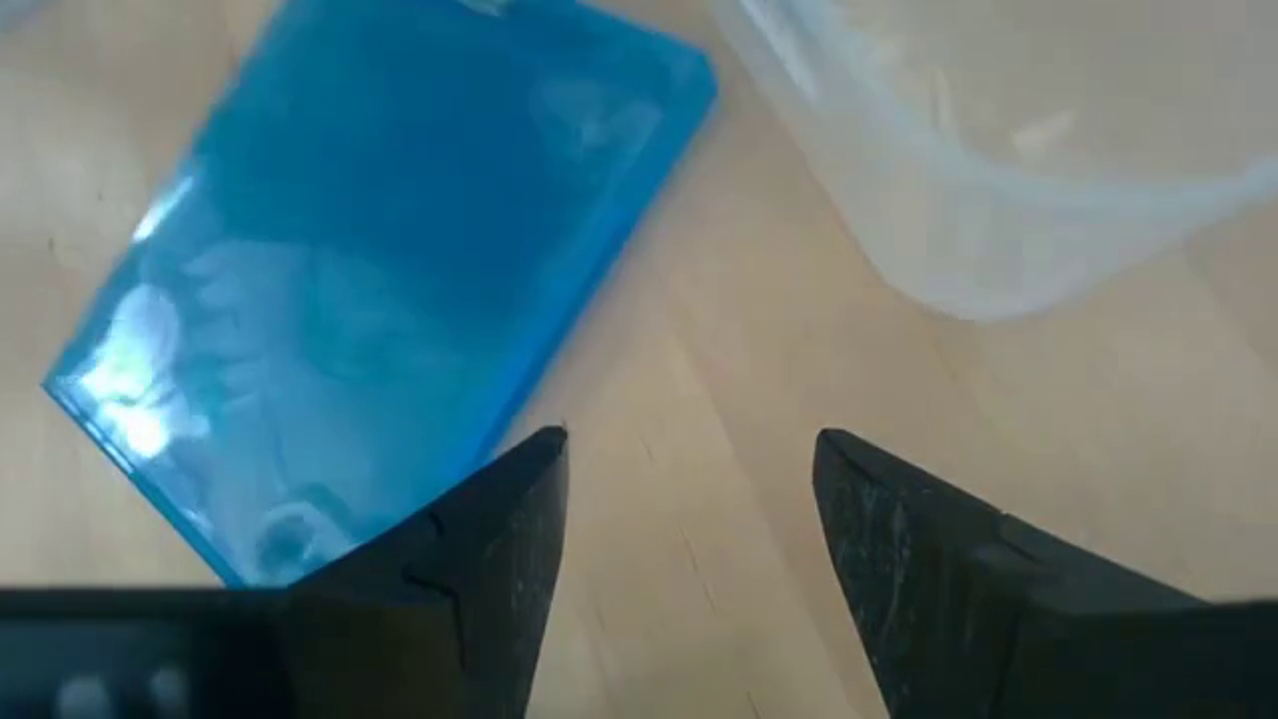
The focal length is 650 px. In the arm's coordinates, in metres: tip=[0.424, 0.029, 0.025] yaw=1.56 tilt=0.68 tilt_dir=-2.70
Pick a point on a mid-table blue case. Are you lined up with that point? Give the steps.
Mid-table blue case: pixel (442, 142)
Where the gripper would land, going straight down: (737, 478)
Error right in the image ~ -0.074 m
Error up in the image ~ 0.089 m
Image right, in the arm's axes = (cos(yaw), sin(yaw)) = (cos(1.56), sin(1.56)) = (0.011, 1.000)
Image up, in the arm's axes = (-sin(yaw), cos(yaw)) = (-1.000, 0.011)
Move = error right * image right + error up * image up = -0.074 * (0.011, 1.000) + 0.089 * (-1.000, 0.011) = (-0.090, -0.073) m
Target = tip + move = (0.424, 0.029) + (-0.090, -0.073) = (0.334, -0.044) m
Length of the move = sqrt((-0.090)**2 + (-0.073)**2) = 0.116 m
Lined up (within 0.02 m)? 0.116 >= 0.02, so no
